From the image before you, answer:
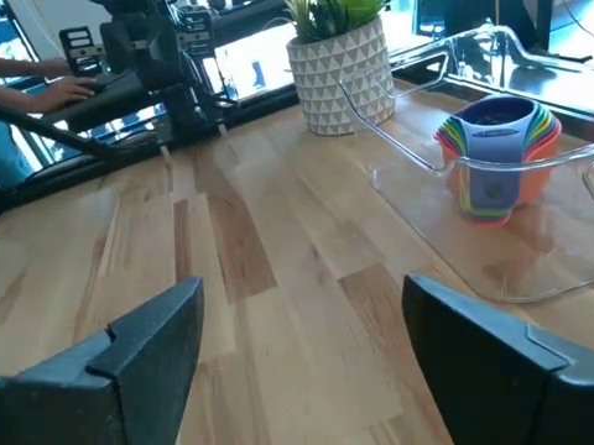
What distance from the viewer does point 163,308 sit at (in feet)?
0.261

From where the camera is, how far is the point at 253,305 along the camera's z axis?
1.046 feet

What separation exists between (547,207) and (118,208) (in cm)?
50.0

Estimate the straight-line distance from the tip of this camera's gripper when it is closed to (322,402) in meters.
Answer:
0.154

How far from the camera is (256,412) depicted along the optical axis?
24.0 cm

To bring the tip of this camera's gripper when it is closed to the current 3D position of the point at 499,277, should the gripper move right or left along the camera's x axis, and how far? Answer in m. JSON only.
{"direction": "right", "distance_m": 0.136}

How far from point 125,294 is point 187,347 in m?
0.320

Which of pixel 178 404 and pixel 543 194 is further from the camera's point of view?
pixel 543 194

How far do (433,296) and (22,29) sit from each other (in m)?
3.145

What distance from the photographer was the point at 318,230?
38.4cm

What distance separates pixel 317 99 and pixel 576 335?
39.9 cm

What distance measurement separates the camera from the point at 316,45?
0.491m

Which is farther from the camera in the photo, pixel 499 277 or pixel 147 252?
pixel 147 252

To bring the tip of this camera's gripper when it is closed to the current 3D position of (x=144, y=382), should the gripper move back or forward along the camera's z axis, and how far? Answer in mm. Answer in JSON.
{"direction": "back", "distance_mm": 45}

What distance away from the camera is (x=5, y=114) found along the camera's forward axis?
1.967 ft

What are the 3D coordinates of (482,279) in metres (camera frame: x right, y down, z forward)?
(0.127, 0.040, 0.286)

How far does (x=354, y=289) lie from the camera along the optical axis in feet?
1.007

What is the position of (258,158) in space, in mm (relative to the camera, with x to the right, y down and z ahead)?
(-57, -90, 566)

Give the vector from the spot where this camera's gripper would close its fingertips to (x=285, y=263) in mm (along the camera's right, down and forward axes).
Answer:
(-14, 18, 244)

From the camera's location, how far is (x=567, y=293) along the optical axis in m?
0.260

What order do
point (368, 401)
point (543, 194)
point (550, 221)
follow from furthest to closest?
point (543, 194)
point (550, 221)
point (368, 401)

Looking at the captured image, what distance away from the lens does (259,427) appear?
0.232 m

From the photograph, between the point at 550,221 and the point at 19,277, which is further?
the point at 19,277

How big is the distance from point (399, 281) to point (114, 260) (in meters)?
0.308

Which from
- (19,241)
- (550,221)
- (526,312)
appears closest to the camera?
(526,312)

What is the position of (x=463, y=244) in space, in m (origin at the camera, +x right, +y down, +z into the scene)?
(0.128, 0.017, 0.319)

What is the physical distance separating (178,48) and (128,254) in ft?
0.885
